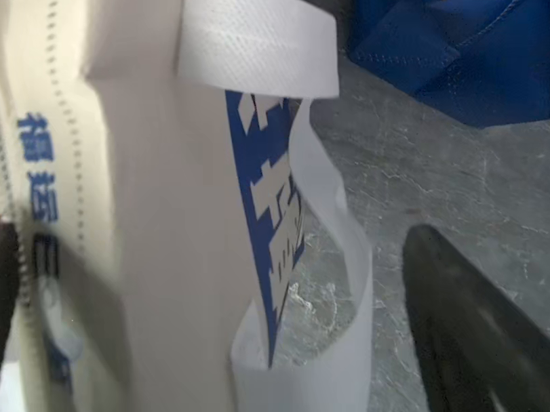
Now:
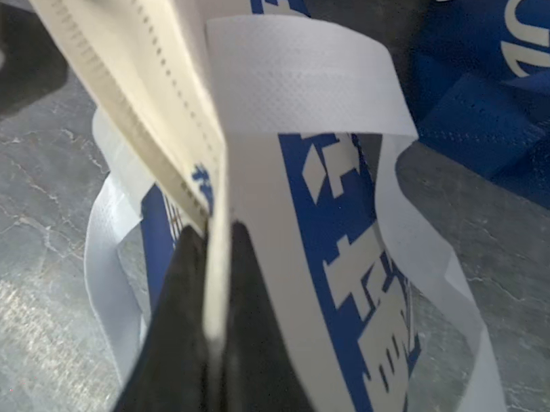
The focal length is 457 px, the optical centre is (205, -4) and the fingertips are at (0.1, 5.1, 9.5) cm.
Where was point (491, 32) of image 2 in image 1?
out of view
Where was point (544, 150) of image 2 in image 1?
[458, 67]
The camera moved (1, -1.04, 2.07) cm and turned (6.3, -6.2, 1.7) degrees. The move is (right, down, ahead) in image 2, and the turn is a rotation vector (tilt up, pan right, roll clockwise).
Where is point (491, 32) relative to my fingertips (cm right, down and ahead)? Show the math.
Same point in image 1: out of view, so can't triangulate
Depth by eye ~ 20.8 cm
Right of the camera = (x - centre x) * depth / focal length = (491 - 205) * 20.8 / 457 = 13.0 cm
Down from the camera = (y - centre y) * depth / focal length = (32 - (-4)) * 20.8 / 457 = 1.6 cm
Offset = (right, down, depth) - fingertips = (13.0, 1.6, 20.8) - (0.1, 5.1, 9.5) = (12.9, -3.5, 11.3) cm
Is that point where the fingertips would close? no
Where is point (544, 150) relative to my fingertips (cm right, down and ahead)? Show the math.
Same point in image 1: (458, 67)
Lens distortion: small, but non-square pixels can throw off triangulation
Depth by eye ~ 26.2 cm
Right of the camera ~ 19.5 cm
Down from the camera ~ 8.3 cm
Offset = (right, down, depth) - fingertips = (19.5, 8.3, 26.2) - (0.1, 5.1, 9.5) = (19.4, 3.2, 16.7) cm
Is that point where the fingertips would close? no
